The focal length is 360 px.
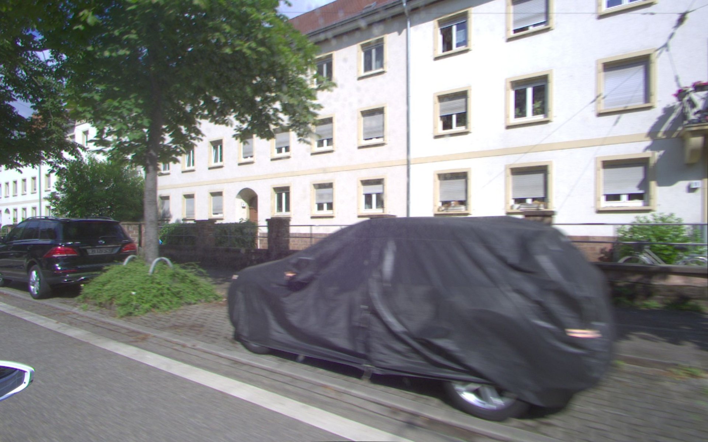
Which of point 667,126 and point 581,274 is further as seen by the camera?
point 667,126

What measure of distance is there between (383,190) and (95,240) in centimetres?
1073

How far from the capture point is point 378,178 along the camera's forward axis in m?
15.9

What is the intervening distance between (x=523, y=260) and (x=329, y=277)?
1929 millimetres

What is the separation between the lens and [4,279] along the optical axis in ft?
31.3

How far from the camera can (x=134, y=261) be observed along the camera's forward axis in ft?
27.2

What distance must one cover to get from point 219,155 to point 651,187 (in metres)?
20.6

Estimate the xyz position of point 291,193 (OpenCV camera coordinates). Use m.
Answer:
(-3.23, -1.68, 18.60)

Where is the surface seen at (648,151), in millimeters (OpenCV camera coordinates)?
(8900, -2214, 10977)

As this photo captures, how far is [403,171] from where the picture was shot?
15.3m

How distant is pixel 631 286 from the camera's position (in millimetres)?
6334

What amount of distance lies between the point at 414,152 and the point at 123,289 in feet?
37.5

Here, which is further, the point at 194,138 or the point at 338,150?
the point at 338,150

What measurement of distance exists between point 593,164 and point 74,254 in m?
14.6

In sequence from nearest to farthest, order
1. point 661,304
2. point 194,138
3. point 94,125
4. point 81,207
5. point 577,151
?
point 661,304
point 94,125
point 194,138
point 577,151
point 81,207

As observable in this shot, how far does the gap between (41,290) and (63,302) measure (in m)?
0.91

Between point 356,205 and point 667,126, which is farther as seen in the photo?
point 356,205

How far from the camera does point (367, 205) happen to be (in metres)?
16.8

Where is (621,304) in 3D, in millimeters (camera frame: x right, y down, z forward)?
(4683, 1296, 6348)

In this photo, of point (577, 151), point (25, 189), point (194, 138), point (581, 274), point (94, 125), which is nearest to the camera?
point (581, 274)

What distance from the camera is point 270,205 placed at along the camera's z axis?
63.8ft

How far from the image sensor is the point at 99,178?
2299cm

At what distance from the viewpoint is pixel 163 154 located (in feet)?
26.5
